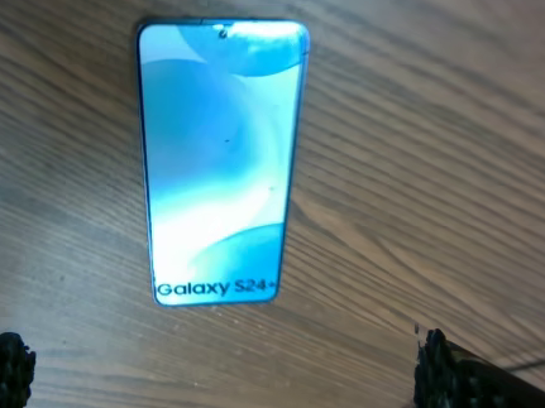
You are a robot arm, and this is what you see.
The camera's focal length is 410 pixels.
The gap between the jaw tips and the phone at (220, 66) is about 13.3 centimetres.
